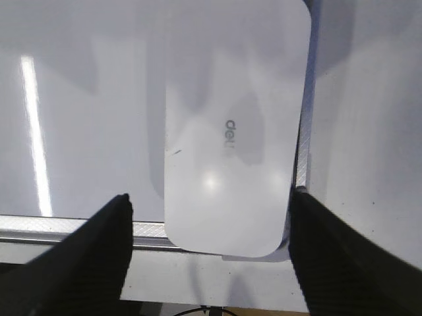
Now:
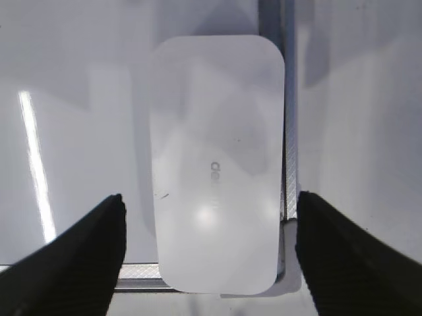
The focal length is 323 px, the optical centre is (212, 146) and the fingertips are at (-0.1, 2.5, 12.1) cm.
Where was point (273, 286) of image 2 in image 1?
[276, 250]
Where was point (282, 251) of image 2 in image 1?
[289, 219]
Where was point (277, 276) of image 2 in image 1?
[282, 242]
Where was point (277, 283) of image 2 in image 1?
[281, 248]
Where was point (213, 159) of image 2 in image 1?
[228, 118]
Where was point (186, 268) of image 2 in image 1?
[193, 228]
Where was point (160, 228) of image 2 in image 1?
[170, 186]
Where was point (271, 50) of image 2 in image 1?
[300, 9]
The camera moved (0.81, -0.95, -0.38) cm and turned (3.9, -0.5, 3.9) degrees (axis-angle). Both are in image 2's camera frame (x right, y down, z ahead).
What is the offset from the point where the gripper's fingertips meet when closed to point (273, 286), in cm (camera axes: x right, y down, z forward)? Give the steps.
Match in image 1: (276, 250)
Lens distortion: small, but the shift is too small to rely on once the turn is undone
Estimated depth ≈ 19.4 cm
Right of the camera = (x - centre x) × depth / focal length = (273 - 212) × 19.4 / 323 = 3.7 cm
Down from the camera = (y - centre y) × depth / focal length = (286 - 146) × 19.4 / 323 = 8.4 cm
From the fingertips = (right, down, depth) - fingertips = (3.7, 8.4, 19.4) - (-0.1, 2.5, 12.1) = (3.8, 5.9, 7.3) cm
Is that point where the fingertips would close? no
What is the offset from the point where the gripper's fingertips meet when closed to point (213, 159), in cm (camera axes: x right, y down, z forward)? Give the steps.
Match in image 1: (228, 118)
Lens distortion: small
Without the rotation = (228, 118) rotated by (-3.9, 0.5, -3.9) degrees = (230, 139)
Disparity in y = 139 - 159 = -20 px
Pixels from centre = 139 - 146 = -7 px
Depth = (focal length × move down - pixels from centre × move ahead) / disparity = (323 × (-0.95) - (-7) × (-0.38)) / (-20) = (-306.85 - 2.66) / (-20) = -309.51 / (-20) = 15.5 cm
Right of the camera = (x - centre x) × depth / focal length = (213 - 212) × 15.5 / 323 = 0.0 cm
Down from the camera = (y - centre y) × depth / focal length = (159 - 146) × 15.5 / 323 = 0.6 cm
From the fingertips = (right, down, depth) - fingertips = (0.0, 0.6, 15.5) - (-0.1, 2.5, 12.1) = (0.1, -1.9, 3.4) cm
Is that point where the fingertips would close? no
